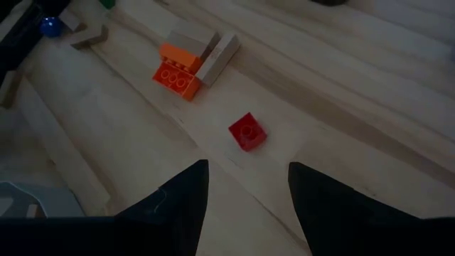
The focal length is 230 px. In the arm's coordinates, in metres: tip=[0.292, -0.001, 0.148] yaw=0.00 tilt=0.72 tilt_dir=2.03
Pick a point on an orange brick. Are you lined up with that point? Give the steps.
Orange brick: pixel (173, 53)
Where the gripper would land if lowered vertically: (292, 182)
Gap right in the image ≈ -0.146 m
Gap up in the image ≈ 0.175 m
Image right, in the arm's axes = (cos(yaw), sin(yaw)) = (cos(0.00), sin(0.00)) = (1.000, 0.000)
Image up, in the arm's axes = (-sin(yaw), cos(yaw)) = (0.000, 1.000)
Move = gap right × image right + gap up × image up = -0.146 × (1.000, 0.000) + 0.175 × (0.000, 1.000) = (-0.146, 0.175) m
Target = tip + move = (0.292, -0.001) + (-0.146, 0.175) = (0.146, 0.174) m
Distance to move = √((-0.146)² + 0.175²) = 0.228 m
Lined up (within 0.02 m)? 0.228 ≥ 0.02, so no
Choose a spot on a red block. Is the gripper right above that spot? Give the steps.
Red block: pixel (249, 134)
Where the gripper would land if lowered vertically: (292, 182)
Gap right in the image ≈ -0.042 m
Gap up in the image ≈ 0.054 m
Image right, in the arm's axes = (cos(yaw), sin(yaw)) = (cos(0.00), sin(0.00)) = (1.000, 0.000)
Image up, in the arm's axes = (-sin(yaw), cos(yaw)) = (0.000, 1.000)
Move = gap right × image right + gap up × image up = -0.042 × (1.000, 0.000) + 0.054 × (0.000, 1.000) = (-0.042, 0.054) m
Target = tip + move = (0.292, -0.001) + (-0.042, 0.054) = (0.250, 0.053) m
Distance to move = √((-0.042)² + 0.054²) = 0.068 m
Lined up (within 0.02 m)? 0.068 ≥ 0.02, so no
